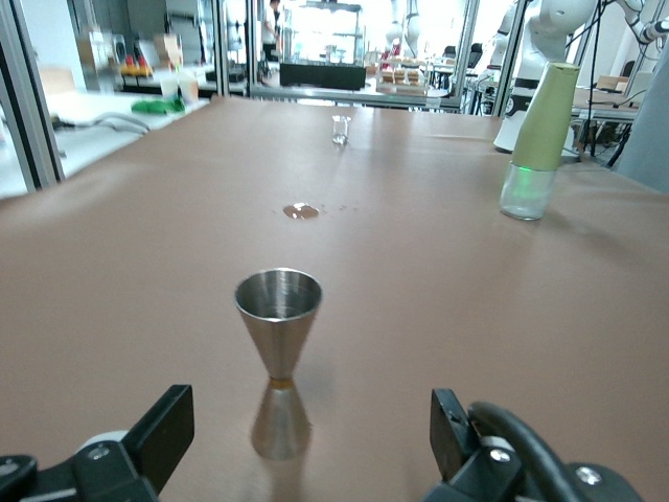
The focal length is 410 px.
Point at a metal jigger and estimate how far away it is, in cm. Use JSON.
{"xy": [277, 300], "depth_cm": 23.7}
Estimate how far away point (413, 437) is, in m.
0.279
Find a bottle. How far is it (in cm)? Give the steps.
Pixel: (539, 143)
Edges: (519, 218), (564, 63)
Apparent size = sqrt((564 - 519)^2 + (218 - 63)^2) = 161 px
Real size ≈ 23.3 cm
Distance = focal length * real size / apparent size = 410 * 23.3 / 161 = 59.3 cm
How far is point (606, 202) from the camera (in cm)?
77.5
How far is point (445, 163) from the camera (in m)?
0.956
